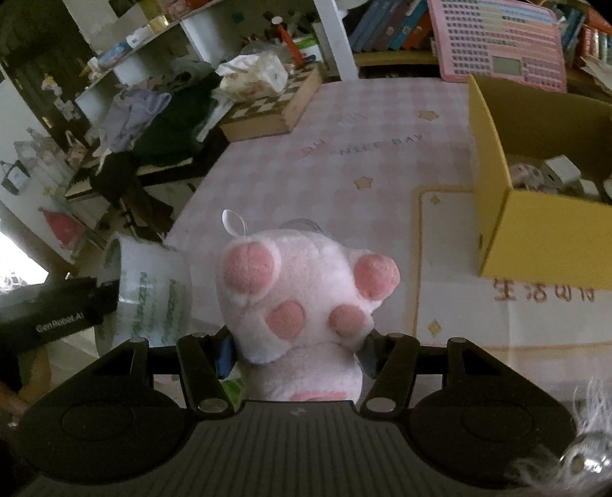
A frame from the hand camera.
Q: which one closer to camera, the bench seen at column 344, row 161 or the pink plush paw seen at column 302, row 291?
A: pink plush paw
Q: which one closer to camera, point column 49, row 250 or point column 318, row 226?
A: point column 318, row 226
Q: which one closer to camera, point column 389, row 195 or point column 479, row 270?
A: point column 479, row 270
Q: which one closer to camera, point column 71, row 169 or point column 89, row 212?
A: point column 71, row 169
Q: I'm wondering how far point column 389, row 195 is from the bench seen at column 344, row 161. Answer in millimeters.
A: 101
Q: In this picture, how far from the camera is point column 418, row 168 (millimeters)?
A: 343
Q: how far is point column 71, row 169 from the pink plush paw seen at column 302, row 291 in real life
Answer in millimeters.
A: 2505
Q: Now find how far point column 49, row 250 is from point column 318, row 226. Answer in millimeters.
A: 2555
